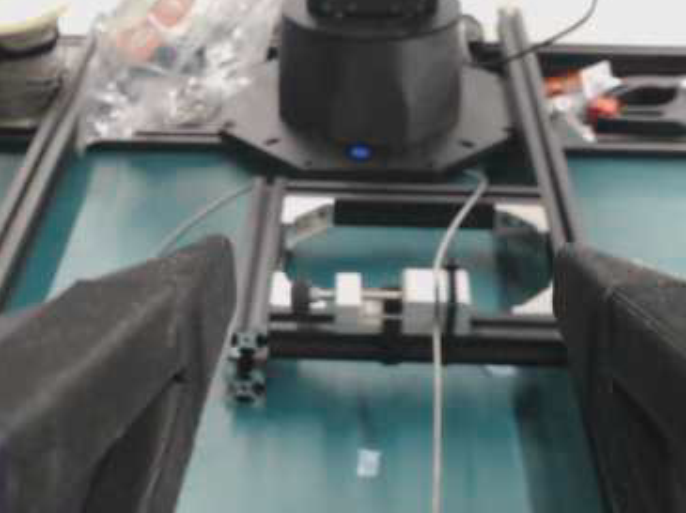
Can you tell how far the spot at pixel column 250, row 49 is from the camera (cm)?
90.1 cm
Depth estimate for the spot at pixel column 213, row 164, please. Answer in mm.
809 mm
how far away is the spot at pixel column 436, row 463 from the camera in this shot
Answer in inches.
21.1 in
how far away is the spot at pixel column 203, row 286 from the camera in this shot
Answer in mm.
145 mm
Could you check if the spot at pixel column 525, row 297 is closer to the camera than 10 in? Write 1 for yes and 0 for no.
0
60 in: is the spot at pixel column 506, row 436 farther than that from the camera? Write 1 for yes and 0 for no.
0
